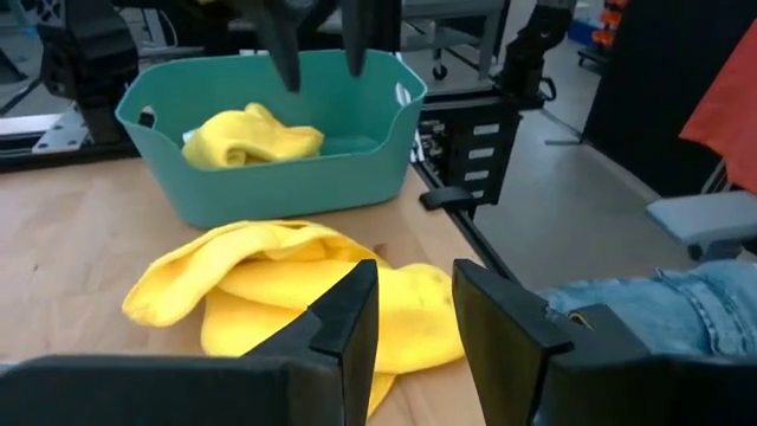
| planar fingertip move to the blue cloth seen at column 687, row 311 | Right by 24cm; down by 12cm. |
| Vertical fingertip aim correction toward the green basket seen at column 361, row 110 (wrist cam) | Up. |
| the green basket lateral offset relative to the gripper | Left by 4cm. |
